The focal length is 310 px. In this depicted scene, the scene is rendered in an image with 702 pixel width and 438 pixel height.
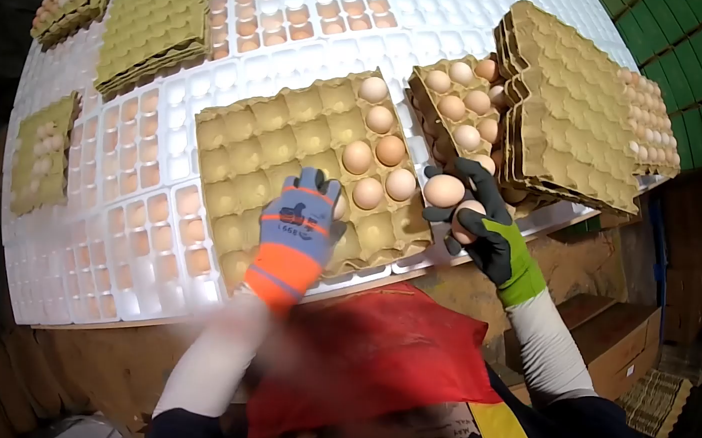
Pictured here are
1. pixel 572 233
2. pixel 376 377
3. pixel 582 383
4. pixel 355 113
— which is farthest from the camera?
pixel 572 233

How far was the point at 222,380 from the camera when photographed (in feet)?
0.878

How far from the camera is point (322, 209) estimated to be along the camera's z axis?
32.4cm

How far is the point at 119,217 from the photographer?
0.489 metres

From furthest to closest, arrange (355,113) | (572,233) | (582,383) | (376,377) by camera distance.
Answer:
1. (572,233)
2. (355,113)
3. (582,383)
4. (376,377)

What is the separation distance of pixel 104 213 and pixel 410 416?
0.657m

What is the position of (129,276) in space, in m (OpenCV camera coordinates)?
(-0.442, 0.121, 0.488)

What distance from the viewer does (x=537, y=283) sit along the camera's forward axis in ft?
1.037

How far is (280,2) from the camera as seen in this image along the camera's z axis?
0.562 metres

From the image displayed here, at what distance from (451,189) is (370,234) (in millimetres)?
132

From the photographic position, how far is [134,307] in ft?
1.560

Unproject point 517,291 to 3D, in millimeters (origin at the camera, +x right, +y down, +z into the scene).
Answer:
(202, 90, 326)

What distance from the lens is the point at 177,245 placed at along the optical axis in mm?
495

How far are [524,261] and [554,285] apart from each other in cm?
143.2

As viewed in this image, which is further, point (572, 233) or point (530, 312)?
point (572, 233)

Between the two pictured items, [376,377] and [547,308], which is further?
[547,308]

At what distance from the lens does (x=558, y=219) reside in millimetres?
546

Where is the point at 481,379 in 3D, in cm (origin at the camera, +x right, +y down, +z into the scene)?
(11.2, 13.9, 22.0)

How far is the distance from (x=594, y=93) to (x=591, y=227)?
98.3 centimetres

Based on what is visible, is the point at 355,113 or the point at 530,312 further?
the point at 355,113

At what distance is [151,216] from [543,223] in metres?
0.797

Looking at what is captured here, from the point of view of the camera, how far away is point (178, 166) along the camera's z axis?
51.5 cm

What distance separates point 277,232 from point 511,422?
0.277 meters
